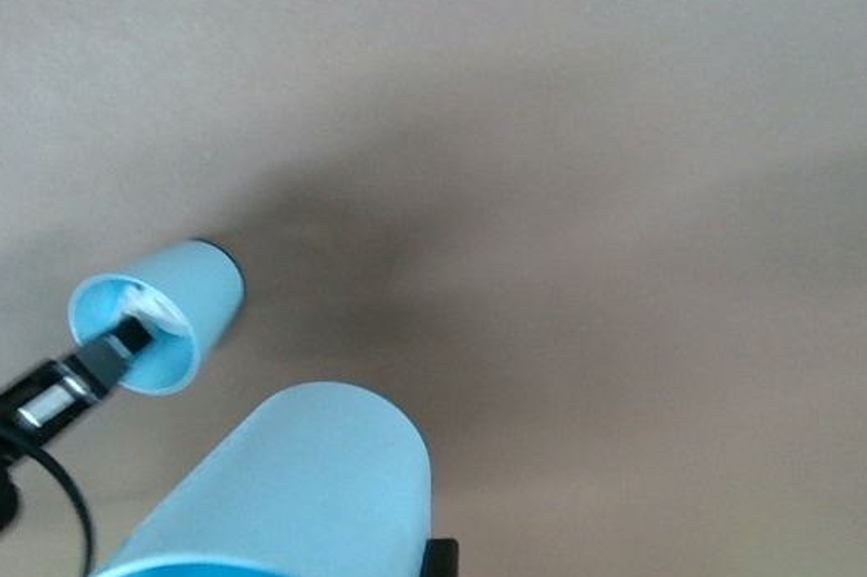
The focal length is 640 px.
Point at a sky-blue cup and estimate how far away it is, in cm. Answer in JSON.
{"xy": [183, 290], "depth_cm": 34.7}
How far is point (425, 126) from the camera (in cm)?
35.7
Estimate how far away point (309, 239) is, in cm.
40.1
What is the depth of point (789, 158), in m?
0.337
